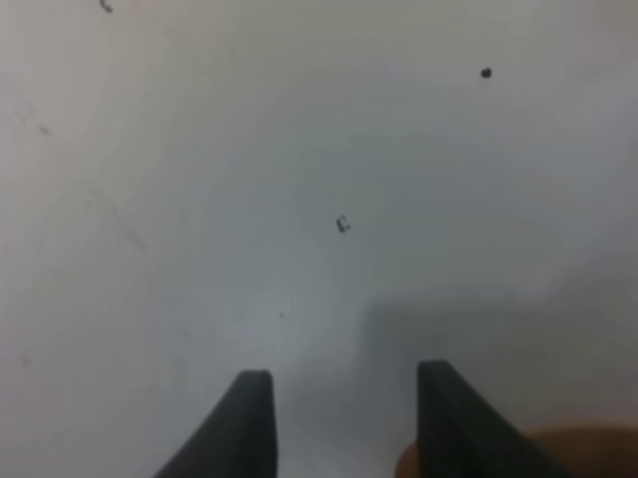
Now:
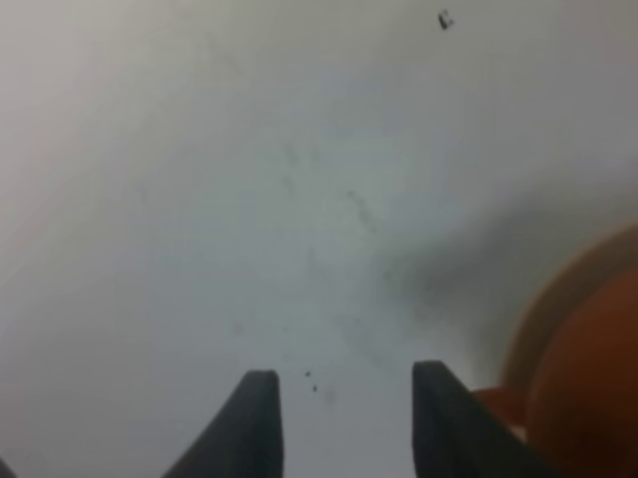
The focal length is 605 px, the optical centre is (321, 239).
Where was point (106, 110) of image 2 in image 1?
out of view
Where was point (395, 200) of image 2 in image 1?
[279, 378]
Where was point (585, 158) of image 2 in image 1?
[461, 352]
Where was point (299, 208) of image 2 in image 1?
[180, 380]
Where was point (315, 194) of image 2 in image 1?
[198, 366]
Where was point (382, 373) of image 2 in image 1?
out of view
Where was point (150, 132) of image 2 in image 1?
[29, 289]
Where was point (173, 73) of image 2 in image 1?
[62, 231]
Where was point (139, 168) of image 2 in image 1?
[12, 325]
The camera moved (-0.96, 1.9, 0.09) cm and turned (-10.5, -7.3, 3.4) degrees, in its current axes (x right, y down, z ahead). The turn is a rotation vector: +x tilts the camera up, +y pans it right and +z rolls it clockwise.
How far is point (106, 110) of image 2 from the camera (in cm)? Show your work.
Match in image 1: out of view, so can't triangulate
Estimated depth ≈ 20.2 cm
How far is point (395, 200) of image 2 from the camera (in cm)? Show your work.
Match in image 1: (279, 378)
Lens distortion: small
Corrected for the turn = (279, 378) rotated by (10.5, 7.3, -3.4) degrees = (361, 265)
Disparity in y = 265 - 200 = 65 px
Pixels from centre = 265 - 239 = 26 px
Depth = (focal length * move down - pixels from centre * move ahead) / disparity = (605 * 1.9 - 26 * 0.09) / 65 = (1149.5 - 2.34) / 65 = 1147.16 / 65 = 17.6 cm
